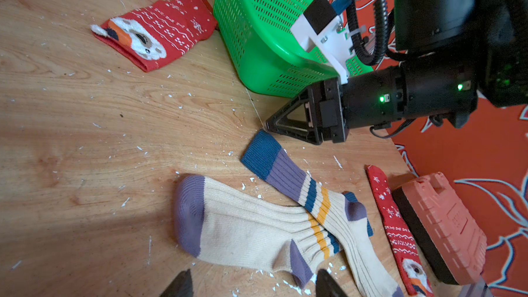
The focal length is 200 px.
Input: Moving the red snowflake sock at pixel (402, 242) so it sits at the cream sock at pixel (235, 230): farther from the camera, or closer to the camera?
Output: closer
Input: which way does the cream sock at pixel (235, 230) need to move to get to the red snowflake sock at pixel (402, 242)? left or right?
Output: right
